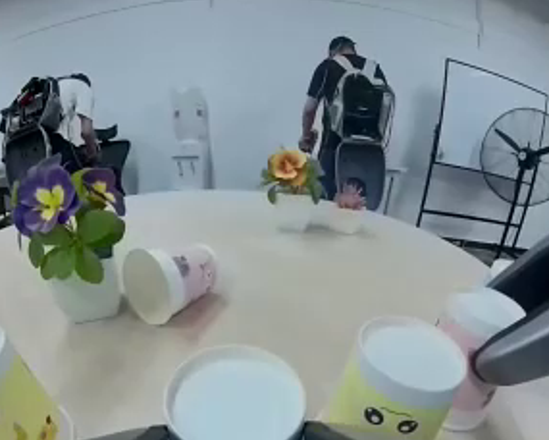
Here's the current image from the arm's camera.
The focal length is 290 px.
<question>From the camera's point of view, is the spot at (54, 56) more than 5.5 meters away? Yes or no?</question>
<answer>No</answer>
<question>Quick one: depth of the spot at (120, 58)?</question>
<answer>2.37 meters</answer>
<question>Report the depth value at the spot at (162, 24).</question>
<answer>2.33 meters</answer>
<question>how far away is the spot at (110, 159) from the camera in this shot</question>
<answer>2.29 meters</answer>
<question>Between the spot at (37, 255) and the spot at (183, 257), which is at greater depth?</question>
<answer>The spot at (183, 257)</answer>
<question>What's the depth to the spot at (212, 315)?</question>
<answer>0.27 meters</answer>
